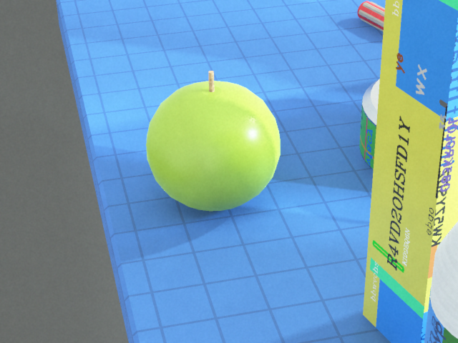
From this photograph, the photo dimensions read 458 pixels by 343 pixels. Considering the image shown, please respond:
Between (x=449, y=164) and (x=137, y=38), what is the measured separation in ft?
1.16

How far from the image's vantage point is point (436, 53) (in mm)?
333

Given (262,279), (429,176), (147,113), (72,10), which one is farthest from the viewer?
(72,10)

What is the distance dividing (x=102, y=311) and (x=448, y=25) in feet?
4.73

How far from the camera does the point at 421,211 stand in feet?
1.20

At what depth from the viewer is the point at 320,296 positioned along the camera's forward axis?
442mm

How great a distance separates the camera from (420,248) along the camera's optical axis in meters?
0.37

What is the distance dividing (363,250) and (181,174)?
9.2 cm

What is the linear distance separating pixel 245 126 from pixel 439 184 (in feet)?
0.43

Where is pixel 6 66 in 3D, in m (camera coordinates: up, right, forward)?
(0.258, -0.547, 2.483)

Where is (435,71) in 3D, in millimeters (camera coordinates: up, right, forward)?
(34, 69, 336)

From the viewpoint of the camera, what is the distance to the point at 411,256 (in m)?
0.38

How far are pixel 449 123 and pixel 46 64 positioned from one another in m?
2.23

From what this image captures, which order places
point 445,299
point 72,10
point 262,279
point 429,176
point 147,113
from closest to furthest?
point 445,299
point 429,176
point 262,279
point 147,113
point 72,10

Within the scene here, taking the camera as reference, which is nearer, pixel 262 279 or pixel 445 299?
pixel 445 299

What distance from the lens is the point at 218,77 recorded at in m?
0.62

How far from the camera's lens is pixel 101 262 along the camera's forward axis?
1820 millimetres

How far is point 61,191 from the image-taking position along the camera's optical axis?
6.610 ft

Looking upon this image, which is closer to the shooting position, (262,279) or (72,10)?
(262,279)

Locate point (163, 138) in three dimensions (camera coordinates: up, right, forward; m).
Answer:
(0.015, -0.030, 0.469)

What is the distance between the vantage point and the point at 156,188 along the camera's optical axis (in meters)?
0.52

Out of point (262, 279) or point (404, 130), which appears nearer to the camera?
point (404, 130)

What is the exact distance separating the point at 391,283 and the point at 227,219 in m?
0.11
